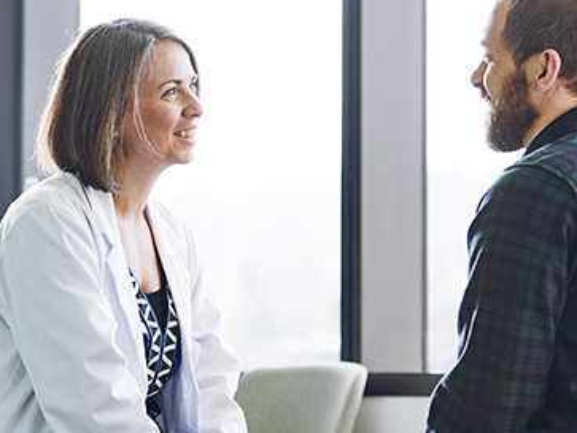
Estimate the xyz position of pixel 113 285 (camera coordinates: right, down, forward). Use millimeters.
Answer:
(-265, 105, 2281)

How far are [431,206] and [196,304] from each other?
144 centimetres

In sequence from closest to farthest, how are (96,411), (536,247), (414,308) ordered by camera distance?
(536,247) < (96,411) < (414,308)

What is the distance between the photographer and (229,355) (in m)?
2.57

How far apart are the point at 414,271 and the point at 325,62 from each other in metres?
0.59

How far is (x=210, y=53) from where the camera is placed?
4.02 meters

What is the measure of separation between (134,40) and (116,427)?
2.06 feet

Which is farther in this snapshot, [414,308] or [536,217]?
[414,308]

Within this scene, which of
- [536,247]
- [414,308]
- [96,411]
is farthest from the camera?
[414,308]

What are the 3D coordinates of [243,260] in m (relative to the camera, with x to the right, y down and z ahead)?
(-0.12, 0.12, 3.99)

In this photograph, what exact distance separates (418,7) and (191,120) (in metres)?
1.57

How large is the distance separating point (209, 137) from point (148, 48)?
1.60 meters

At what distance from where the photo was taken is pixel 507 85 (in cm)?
202

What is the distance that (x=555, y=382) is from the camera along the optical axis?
188 centimetres

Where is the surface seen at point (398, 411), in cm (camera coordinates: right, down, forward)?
(27, 48, 373)

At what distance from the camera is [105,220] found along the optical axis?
2.32 m

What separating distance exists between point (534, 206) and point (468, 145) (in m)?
2.07

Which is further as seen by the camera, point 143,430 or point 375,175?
point 375,175

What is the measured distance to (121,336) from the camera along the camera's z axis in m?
2.28

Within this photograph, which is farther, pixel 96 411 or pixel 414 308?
pixel 414 308

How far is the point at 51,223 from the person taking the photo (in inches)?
87.9

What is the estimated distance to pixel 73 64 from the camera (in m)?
2.37

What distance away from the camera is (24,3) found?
405 cm
